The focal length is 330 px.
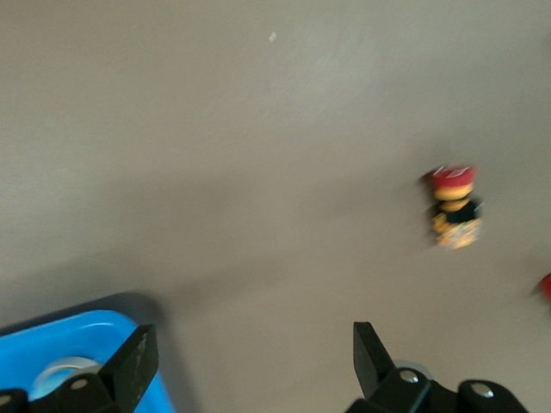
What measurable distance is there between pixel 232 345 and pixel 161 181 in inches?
7.33

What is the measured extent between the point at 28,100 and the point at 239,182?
0.193 m

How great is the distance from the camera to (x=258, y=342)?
356 mm

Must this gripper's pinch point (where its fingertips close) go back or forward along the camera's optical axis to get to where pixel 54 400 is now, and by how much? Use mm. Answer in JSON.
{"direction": "back", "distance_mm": 65}

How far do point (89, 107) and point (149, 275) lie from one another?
164mm

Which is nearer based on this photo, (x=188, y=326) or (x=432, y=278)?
(x=188, y=326)

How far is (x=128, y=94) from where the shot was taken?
0.956 ft

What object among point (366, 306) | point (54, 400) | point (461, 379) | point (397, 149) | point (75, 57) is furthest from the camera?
point (461, 379)

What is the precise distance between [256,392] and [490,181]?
0.344 metres

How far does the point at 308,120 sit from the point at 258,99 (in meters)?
0.051

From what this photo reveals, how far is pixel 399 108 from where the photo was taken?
326 millimetres

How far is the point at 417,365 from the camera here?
389 mm

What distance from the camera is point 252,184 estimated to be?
322 millimetres

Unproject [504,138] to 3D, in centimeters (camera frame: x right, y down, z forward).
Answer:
(23.8, -7.3, 34.6)

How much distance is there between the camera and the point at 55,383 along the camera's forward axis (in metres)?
0.316

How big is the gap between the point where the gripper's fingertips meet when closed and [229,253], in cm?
17.3

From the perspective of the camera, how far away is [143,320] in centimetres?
33.4

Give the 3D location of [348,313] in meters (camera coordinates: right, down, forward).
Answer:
(0.077, 0.116, 0.363)

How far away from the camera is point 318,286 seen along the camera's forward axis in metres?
0.352

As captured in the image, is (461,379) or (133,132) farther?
(461,379)

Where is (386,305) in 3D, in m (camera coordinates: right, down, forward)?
(0.120, 0.109, 0.368)

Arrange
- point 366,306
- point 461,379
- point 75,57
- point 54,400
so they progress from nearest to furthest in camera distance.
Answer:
1. point 54,400
2. point 75,57
3. point 366,306
4. point 461,379

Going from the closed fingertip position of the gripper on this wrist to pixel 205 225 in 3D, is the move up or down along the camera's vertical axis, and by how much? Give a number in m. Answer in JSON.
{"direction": "up", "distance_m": 0.042}

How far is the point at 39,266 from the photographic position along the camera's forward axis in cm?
31.0

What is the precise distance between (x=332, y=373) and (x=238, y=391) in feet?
0.351

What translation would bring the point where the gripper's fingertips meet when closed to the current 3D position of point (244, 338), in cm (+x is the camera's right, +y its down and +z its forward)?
(-2.5, 7.9, 18.9)

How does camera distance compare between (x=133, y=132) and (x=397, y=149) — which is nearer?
(x=133, y=132)
